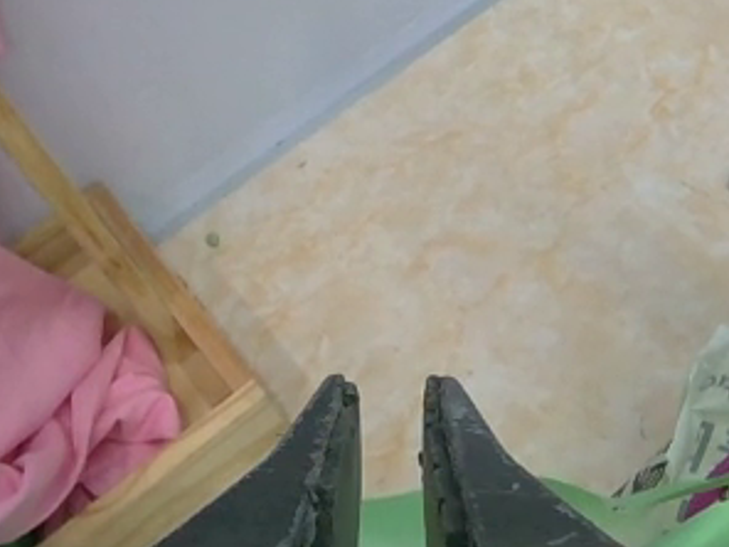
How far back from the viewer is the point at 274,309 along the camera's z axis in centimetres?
65.8

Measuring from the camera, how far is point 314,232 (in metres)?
0.69

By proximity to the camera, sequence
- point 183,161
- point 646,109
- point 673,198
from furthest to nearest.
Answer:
point 183,161 > point 646,109 > point 673,198

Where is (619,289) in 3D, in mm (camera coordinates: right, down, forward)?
(159, 10, 597)

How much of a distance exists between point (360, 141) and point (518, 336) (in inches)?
8.34

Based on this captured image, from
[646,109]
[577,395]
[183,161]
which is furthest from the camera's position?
[183,161]

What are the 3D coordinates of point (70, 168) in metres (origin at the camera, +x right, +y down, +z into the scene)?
(-0.205, -0.073, 0.676)

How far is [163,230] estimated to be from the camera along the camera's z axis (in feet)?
2.38

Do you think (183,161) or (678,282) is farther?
(183,161)

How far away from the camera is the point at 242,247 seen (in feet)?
2.28

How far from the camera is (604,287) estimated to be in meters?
0.60

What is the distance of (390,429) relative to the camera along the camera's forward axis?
58.4 cm

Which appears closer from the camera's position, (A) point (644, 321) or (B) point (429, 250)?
(A) point (644, 321)

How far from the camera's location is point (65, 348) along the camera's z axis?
1.978ft

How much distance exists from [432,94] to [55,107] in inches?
10.79

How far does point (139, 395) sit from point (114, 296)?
0.305ft

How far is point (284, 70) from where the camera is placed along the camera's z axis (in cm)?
73.0

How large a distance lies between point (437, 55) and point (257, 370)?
0.29m

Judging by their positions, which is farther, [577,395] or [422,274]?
[422,274]

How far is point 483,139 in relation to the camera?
0.69 m

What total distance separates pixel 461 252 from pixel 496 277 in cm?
3.2

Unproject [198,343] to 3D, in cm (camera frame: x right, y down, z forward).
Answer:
(-10.2, 4.3, 59.3)

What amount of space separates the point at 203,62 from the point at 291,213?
4.86 inches
